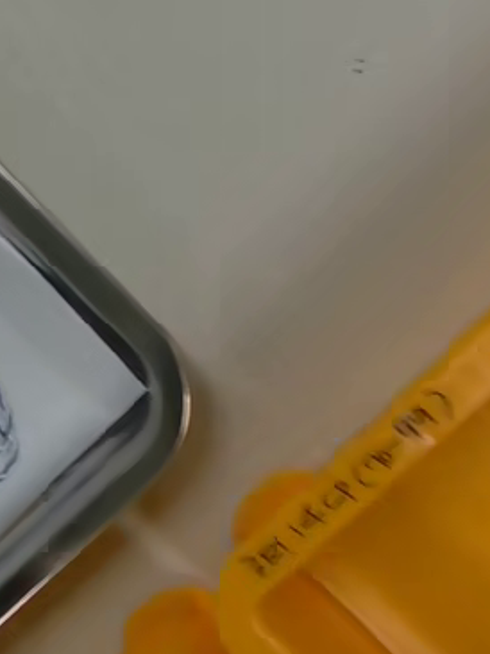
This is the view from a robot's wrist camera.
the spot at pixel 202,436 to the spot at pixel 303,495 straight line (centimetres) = 7.6
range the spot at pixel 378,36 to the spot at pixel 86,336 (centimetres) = 15.0
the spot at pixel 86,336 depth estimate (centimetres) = 26.6
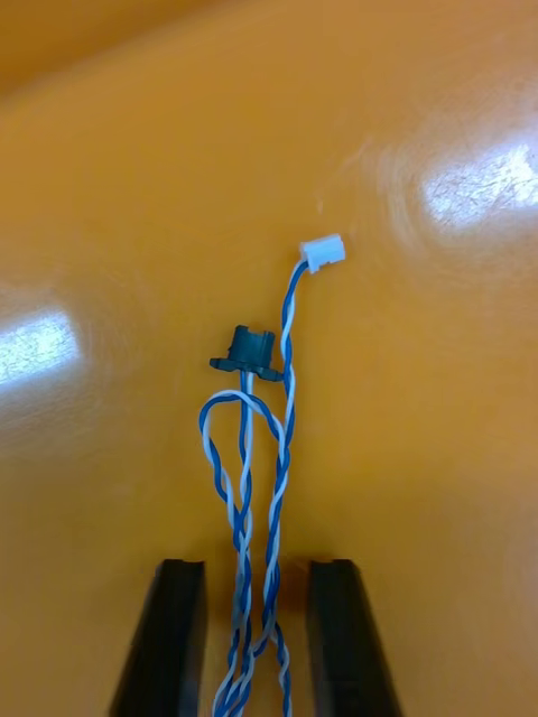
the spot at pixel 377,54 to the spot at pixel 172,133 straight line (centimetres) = 4.6
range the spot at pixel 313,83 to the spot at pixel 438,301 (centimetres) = 5.4
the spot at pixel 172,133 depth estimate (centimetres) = 9.5
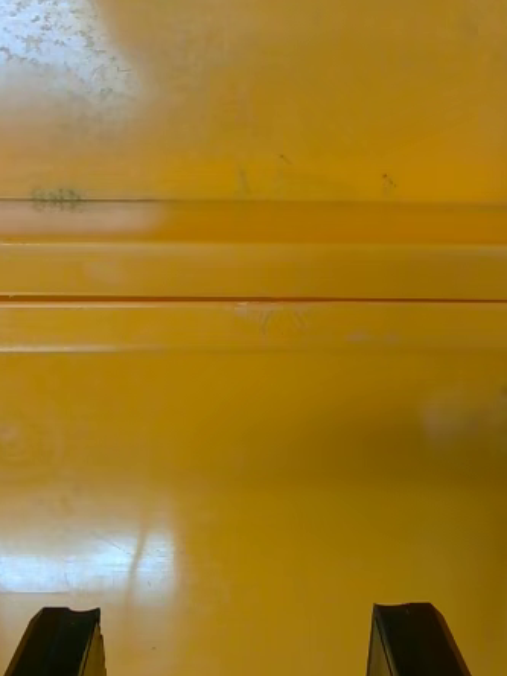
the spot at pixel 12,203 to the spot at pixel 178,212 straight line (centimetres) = 6.1
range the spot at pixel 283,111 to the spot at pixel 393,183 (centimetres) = 4.7
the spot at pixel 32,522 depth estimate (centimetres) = 25.6
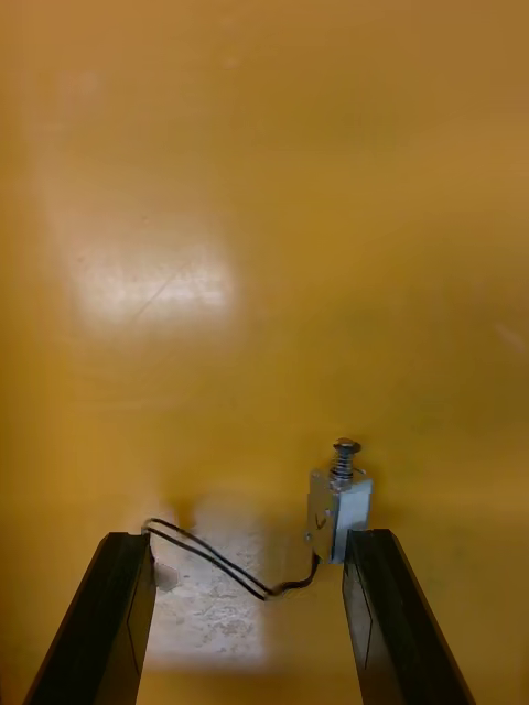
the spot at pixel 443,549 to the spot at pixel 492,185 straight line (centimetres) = 9.0
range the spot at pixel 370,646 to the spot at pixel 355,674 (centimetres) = 5.4
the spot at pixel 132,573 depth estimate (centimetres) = 8.7
